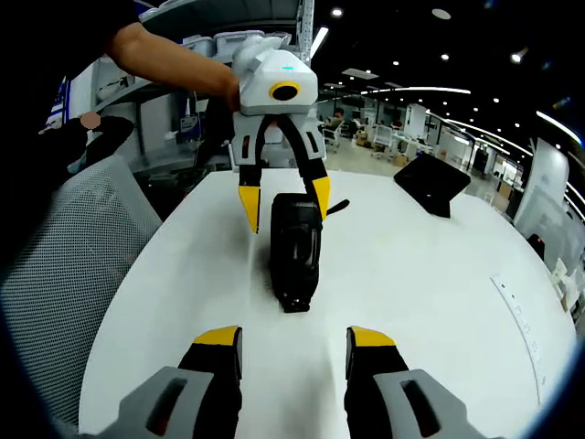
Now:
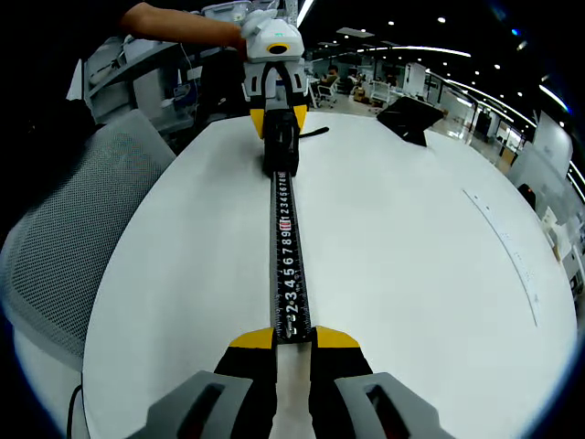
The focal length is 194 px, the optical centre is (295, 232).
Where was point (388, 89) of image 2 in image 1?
[391, 132]
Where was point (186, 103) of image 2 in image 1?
[192, 137]
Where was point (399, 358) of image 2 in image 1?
out of view
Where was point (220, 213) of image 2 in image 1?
hidden
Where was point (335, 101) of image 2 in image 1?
[338, 145]
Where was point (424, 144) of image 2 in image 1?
[448, 216]
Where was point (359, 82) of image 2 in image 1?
[362, 126]
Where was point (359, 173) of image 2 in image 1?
[393, 285]
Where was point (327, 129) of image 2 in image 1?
[347, 202]
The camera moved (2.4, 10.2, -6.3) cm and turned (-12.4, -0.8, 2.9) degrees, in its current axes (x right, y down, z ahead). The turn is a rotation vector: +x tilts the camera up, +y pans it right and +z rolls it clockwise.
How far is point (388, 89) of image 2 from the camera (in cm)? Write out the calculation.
Match in image 1: (391, 132)
Lens distortion: too large to triangulate
Estimated depth: about 340.2 cm
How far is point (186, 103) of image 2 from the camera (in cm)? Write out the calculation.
Match in image 1: (192, 137)
Lens distortion: too large to triangulate
Estimated depth: about 170.2 cm
